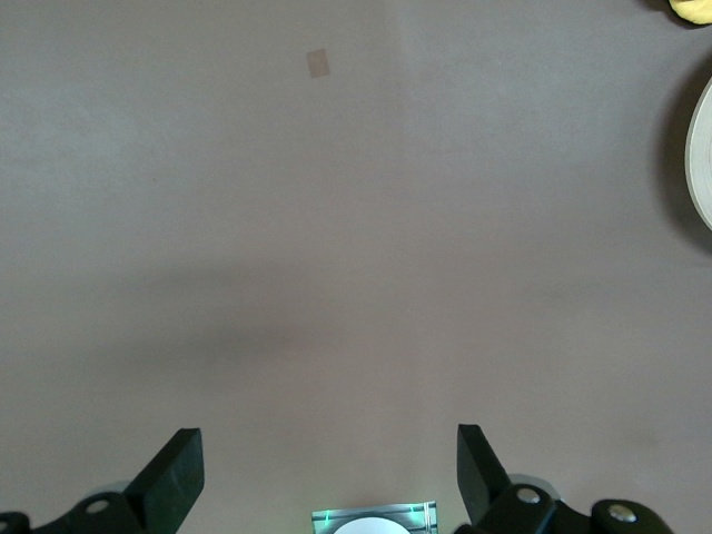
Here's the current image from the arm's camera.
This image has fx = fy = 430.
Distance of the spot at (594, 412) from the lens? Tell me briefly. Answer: It's roughly 62.4 centimetres from the lens.
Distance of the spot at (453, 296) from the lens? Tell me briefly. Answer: It's roughly 58.3 centimetres from the lens.
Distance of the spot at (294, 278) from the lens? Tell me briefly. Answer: It's roughly 57.5 centimetres from the lens.
